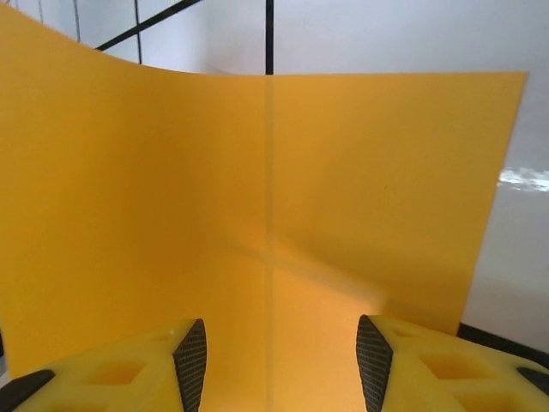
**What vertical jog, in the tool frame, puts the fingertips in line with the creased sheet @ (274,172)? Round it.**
up by 3 cm

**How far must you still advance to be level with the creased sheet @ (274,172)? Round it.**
4 cm

